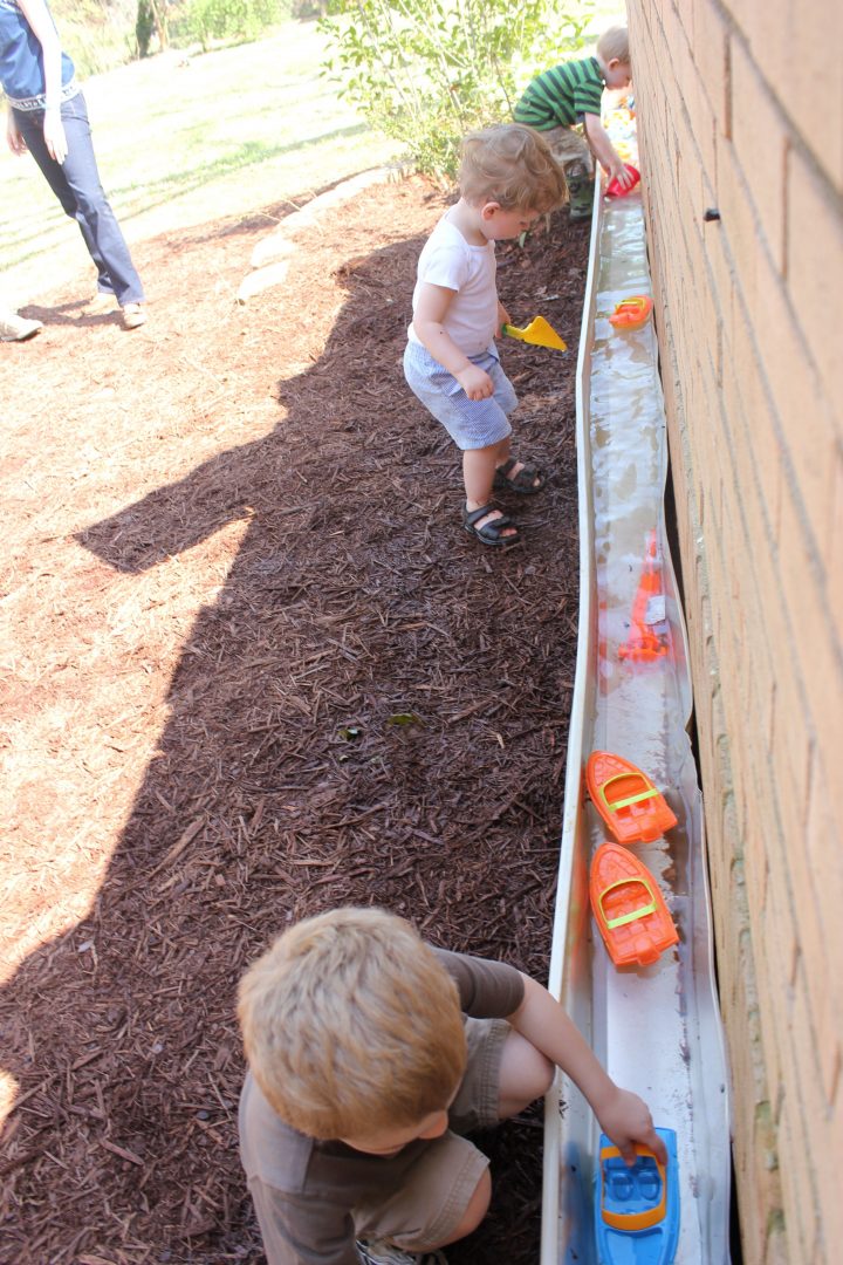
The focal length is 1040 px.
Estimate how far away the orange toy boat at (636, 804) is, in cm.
245.9
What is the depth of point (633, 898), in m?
2.244
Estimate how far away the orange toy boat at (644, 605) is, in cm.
307.6
